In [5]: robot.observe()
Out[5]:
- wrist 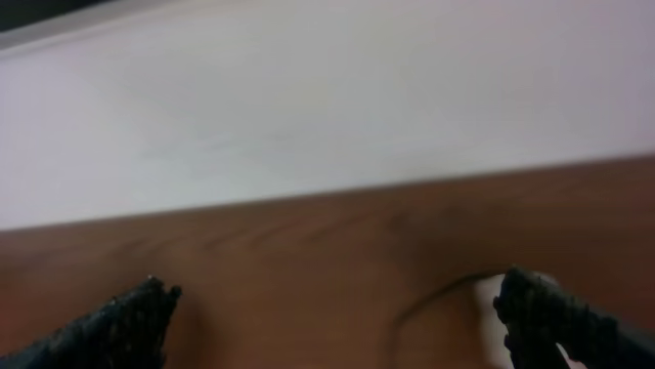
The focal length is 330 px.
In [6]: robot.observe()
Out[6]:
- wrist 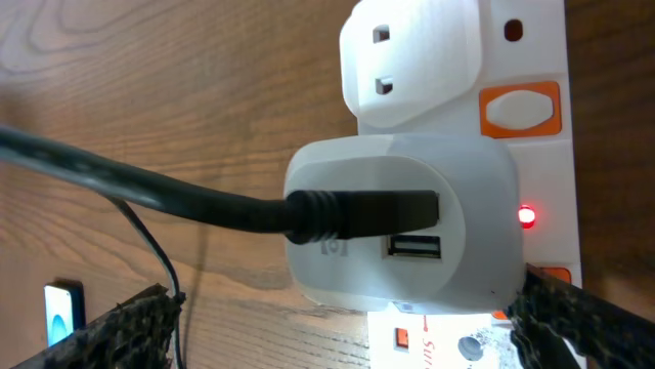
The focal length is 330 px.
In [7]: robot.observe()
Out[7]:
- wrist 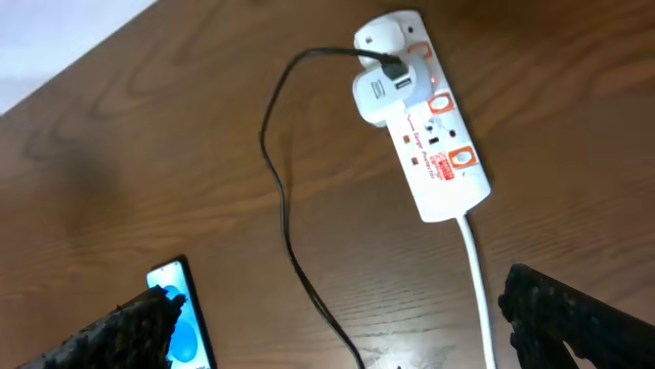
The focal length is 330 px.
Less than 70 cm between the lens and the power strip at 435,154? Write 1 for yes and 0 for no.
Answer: 1
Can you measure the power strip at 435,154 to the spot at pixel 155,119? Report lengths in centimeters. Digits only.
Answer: 39.3
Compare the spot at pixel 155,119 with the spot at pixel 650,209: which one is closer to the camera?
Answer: spot at pixel 650,209
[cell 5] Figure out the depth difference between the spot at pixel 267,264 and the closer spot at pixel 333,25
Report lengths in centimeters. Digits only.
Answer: 11.6
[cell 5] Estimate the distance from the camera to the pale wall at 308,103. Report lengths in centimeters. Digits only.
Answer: 50.2
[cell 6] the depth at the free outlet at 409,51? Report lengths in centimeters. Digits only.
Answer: 10.8
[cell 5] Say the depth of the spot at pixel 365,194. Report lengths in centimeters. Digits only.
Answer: 59.3
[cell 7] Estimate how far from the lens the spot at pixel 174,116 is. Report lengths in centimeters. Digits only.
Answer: 46.3
